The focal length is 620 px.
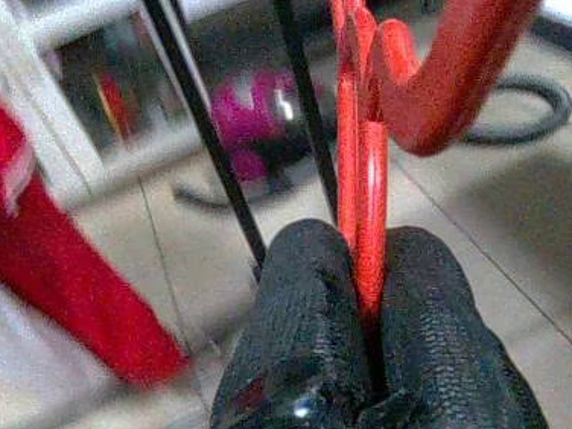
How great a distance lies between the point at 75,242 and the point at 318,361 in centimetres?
67.1

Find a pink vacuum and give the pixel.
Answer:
(248,105)

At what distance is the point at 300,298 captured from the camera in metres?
0.069

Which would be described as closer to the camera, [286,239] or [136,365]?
[286,239]

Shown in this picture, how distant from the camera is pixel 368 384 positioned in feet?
0.216

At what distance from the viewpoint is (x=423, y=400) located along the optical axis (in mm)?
60

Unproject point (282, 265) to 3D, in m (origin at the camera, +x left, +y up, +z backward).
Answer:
(0.000, -0.006, -0.078)

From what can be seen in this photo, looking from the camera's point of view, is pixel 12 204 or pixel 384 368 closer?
pixel 384 368

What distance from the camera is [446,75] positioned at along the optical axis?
57 mm

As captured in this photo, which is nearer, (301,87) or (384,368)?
(384,368)

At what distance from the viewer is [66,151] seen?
4.685 ft

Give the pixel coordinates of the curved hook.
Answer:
[492,23]

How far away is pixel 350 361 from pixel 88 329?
2.452ft

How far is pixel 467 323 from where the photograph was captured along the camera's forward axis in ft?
0.224

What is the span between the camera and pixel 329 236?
82mm

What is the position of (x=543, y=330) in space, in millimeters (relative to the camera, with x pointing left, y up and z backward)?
(-387, -175, -916)

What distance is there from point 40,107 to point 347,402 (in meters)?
1.421

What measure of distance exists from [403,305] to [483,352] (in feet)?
0.036

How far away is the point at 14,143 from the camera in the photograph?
544 mm
